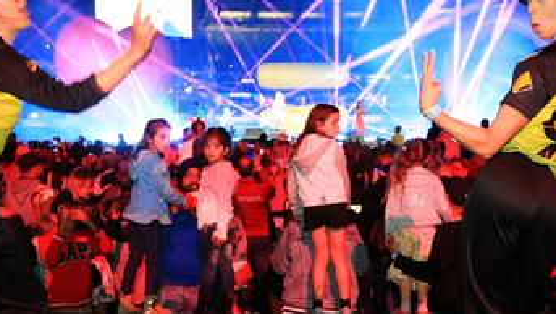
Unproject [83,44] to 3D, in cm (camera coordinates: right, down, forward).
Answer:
(-1098, -631, 3858)

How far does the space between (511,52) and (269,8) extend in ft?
65.2

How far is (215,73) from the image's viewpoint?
4901 cm

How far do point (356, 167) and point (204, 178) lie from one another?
3869 millimetres

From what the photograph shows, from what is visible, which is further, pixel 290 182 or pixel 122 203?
pixel 122 203

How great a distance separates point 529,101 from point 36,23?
39916 mm

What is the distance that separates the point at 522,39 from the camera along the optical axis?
39828 mm

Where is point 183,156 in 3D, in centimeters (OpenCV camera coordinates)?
(-152, -1, 1096)

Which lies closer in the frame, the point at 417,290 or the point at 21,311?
the point at 21,311

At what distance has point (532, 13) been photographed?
3450 millimetres

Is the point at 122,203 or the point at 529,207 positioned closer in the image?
the point at 529,207

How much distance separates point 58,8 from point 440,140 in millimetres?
35748

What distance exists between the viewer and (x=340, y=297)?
6.61 meters

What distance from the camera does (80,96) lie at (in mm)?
3240

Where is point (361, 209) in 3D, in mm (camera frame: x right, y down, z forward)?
(1156, 733, 9514)

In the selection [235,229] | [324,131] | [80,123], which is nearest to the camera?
[324,131]

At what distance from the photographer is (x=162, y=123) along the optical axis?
24.4 feet

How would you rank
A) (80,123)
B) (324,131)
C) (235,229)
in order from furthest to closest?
(80,123) → (235,229) → (324,131)

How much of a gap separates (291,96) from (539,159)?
42720mm

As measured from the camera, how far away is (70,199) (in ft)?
22.1

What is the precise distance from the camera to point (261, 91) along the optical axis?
47979 mm

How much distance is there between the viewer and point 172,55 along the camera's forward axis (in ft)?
151

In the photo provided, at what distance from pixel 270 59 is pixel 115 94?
56.2ft
